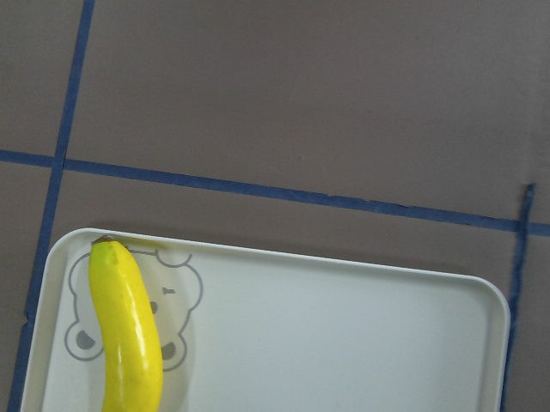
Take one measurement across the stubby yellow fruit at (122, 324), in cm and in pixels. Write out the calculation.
Physical span: about 4.0 cm
Endpoints: (100, 327), (154, 321)
Span in the image = sqrt((154 - 100)^2 + (327 - 321)^2) = 54 px
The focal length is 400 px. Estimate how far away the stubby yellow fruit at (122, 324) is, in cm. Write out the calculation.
Depth = focal length * physical span / span in the image = 400 * 4.0 / 54 = 29.6 cm
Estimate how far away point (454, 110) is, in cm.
34.5
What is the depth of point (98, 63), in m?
0.351
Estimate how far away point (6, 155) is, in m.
0.346
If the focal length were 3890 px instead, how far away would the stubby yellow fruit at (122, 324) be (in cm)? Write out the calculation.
Depth = focal length * physical span / span in the image = 3890 * 4.0 / 54 = 288.1 cm
